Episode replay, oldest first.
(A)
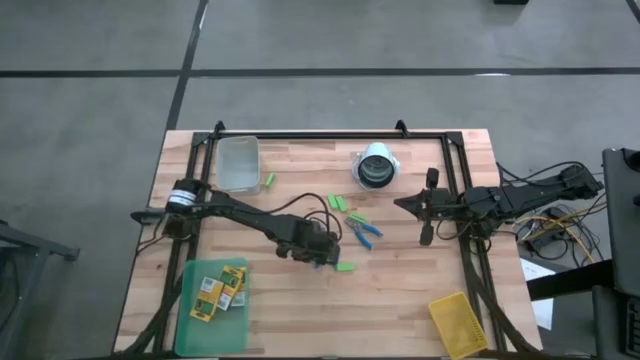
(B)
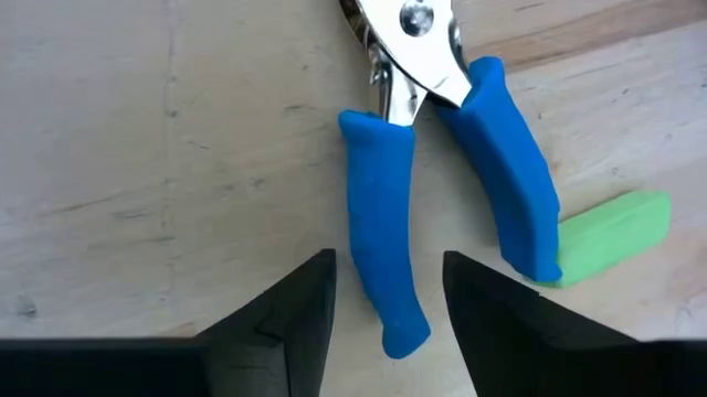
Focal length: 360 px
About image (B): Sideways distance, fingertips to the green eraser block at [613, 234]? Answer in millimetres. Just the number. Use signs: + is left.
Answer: -84
